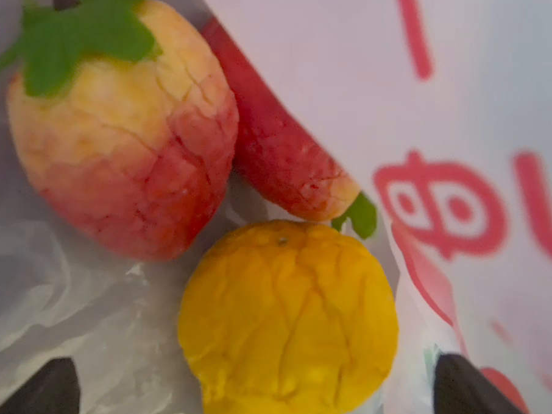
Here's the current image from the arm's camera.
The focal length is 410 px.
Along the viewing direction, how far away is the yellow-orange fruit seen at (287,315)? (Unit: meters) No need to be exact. In this image, the depth of the yellow-orange fruit seen at (287,315) is roughly 0.11 m.
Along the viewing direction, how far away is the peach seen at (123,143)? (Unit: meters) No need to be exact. In this image, the depth of the peach seen at (123,143) is roughly 0.09 m.
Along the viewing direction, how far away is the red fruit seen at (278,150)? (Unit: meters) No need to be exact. In this image, the depth of the red fruit seen at (278,150) is roughly 0.12 m.
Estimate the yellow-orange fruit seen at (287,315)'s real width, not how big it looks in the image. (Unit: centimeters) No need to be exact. The yellow-orange fruit seen at (287,315) is approximately 7 cm in width.
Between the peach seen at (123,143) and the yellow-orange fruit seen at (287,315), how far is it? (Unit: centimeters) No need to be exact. As the crow flies, the yellow-orange fruit seen at (287,315) to the peach seen at (123,143) is 6 cm.
